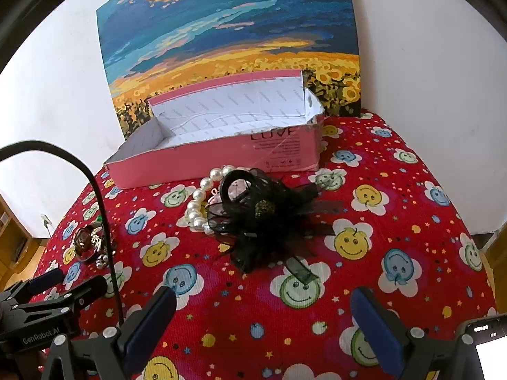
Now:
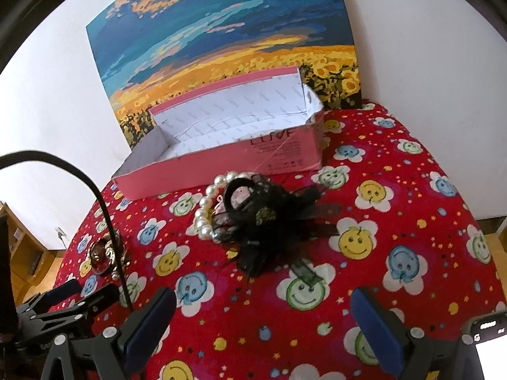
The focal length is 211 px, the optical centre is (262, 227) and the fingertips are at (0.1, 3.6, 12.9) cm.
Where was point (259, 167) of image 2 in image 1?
[257, 164]
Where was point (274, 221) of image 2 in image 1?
[272, 215]
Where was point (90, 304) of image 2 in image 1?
[77, 297]
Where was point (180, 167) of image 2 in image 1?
[176, 157]
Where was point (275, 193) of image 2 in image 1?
[274, 187]
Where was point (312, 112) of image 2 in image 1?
[312, 114]
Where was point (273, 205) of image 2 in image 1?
[273, 198]
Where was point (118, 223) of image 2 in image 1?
[106, 211]
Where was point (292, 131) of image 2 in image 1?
[293, 130]
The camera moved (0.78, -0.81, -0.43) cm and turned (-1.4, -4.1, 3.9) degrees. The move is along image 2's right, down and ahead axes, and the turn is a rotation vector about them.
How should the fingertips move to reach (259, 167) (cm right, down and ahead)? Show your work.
In image 1: (257, 164)
Lens distortion: small
Without the rotation = (257, 164) rotated by (1.4, 4.1, -3.9) degrees = (268, 158)
Disparity in x = 268 - 259 = 9 px, too small to triangulate
Estimated depth ~ 21.4 cm
Right of the camera = (x - centre x) * depth / focal length = (259 - 262) * 21.4 / 211 = -0.3 cm
Down from the camera = (y - centre y) * depth / focal length = (167 - 227) * 21.4 / 211 = -6.1 cm
From the fingertips = (right, down, depth) - fingertips = (-0.3, -6.1, 21.4) - (0.1, 3.6, 12.9) = (-0.4, -9.7, 8.5) cm
Is that point where the fingertips would close? no
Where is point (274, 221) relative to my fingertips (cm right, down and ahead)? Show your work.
In image 1: (272, 215)
Lens distortion: small
Without the rotation = (272, 215) rotated by (1.4, 4.1, -3.9) degrees = (286, 209)
Disparity in x = 286 - 274 = 12 px
Pixels from centre = 286 - 262 = 24 px
Depth = (focal length * move right - pixels from centre * move ahead) / disparity = (211 * 0.78 - 24 * (-0.43)) / 12 = (164.58 - (-10.32)) / 12 = 174.9 / 12 = 14.6 cm
Right of the camera = (x - centre x) * depth / focal length = (274 - 262) * 14.6 / 211 = 0.8 cm
Down from the camera = (y - centre y) * depth / focal length = (221 - 227) * 14.6 / 211 = -0.4 cm
From the fingertips = (right, down, depth) - fingertips = (0.8, -0.4, 14.6) - (0.1, 3.6, 12.9) = (0.7, -4.0, 1.7) cm
Is that point where the fingertips would close? no
